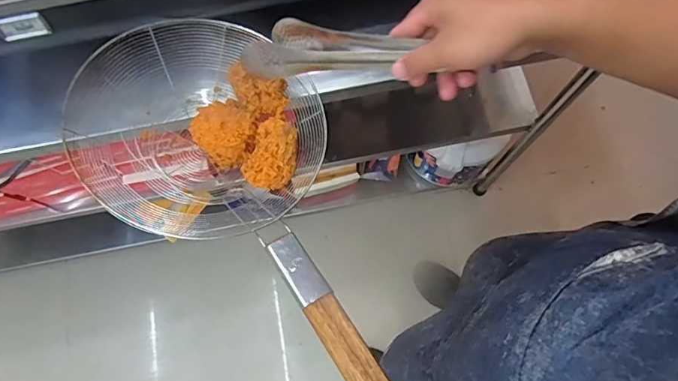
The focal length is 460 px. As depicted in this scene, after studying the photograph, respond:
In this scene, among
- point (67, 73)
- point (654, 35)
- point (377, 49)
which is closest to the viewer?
point (654, 35)

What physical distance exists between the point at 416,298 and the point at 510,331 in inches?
43.48

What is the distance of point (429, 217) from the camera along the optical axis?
1.461 metres

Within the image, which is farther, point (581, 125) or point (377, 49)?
point (581, 125)

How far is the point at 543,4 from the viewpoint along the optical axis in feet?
1.162

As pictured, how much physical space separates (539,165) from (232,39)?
114.3 cm

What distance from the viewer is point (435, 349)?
1.867 feet

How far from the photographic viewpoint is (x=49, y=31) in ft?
1.850

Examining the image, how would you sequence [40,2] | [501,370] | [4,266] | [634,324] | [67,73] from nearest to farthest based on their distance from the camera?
[634,324], [501,370], [40,2], [67,73], [4,266]

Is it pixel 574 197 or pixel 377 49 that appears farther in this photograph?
pixel 574 197

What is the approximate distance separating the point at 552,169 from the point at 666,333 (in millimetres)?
1276

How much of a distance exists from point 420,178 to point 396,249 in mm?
252

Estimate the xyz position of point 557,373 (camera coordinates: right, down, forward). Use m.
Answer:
(0.155, 0.131, 0.325)

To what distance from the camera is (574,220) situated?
4.817 ft

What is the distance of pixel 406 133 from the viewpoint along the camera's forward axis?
146.9 cm

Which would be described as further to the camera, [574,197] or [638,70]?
[574,197]

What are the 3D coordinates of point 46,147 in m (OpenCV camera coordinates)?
(-0.415, -0.061, 0.642)

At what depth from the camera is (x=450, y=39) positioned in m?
0.384

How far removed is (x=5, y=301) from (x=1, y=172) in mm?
929

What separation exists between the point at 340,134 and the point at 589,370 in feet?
4.060

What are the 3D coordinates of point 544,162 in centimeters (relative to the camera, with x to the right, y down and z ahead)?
(64.6, -8.8, 144.8)

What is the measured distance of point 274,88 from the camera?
1.930 feet

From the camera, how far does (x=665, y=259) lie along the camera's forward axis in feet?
1.182
